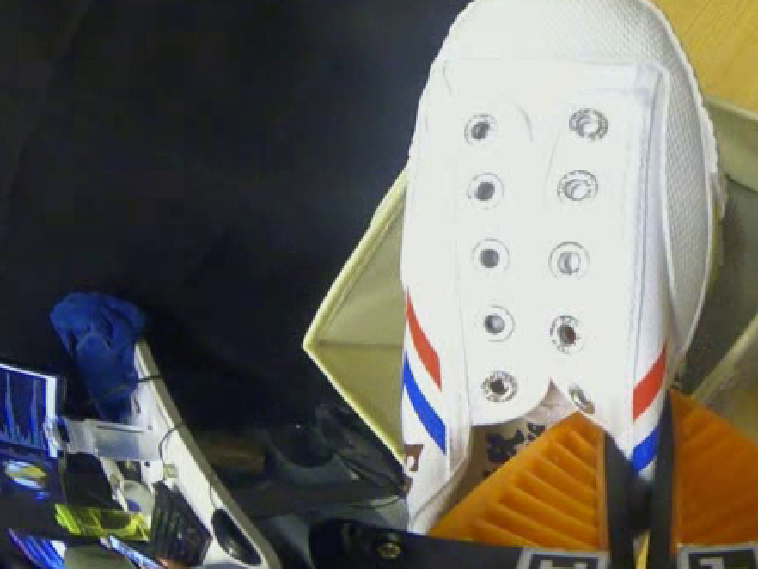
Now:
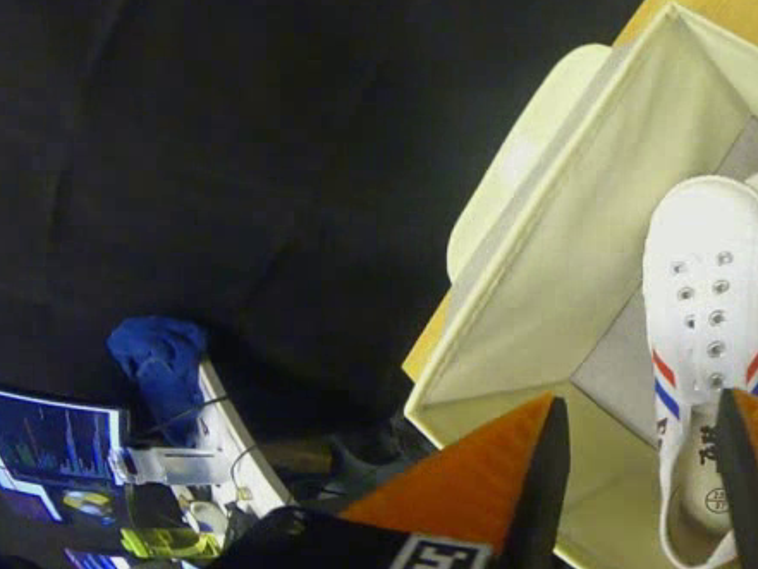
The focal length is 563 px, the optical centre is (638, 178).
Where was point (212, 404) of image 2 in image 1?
[144, 382]
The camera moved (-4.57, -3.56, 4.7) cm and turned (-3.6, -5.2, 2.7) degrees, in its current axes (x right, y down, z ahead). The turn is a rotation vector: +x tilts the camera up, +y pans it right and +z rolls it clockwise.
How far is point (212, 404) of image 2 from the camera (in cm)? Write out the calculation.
Match in image 1: (144, 382)
Lens distortion: too large to triangulate
Estimated depth ≈ 62.9 cm
